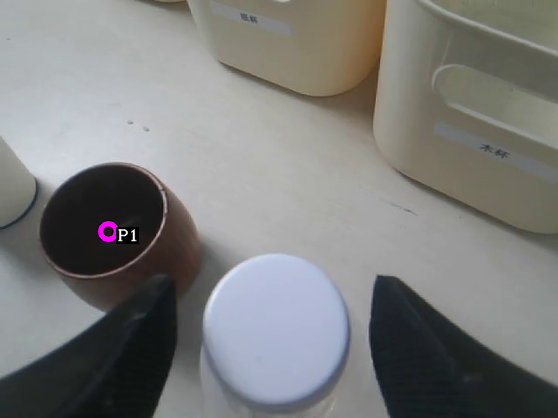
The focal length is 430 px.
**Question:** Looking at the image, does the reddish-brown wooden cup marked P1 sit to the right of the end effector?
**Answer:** no

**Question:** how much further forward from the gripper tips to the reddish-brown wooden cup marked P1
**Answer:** approximately 138 millimeters

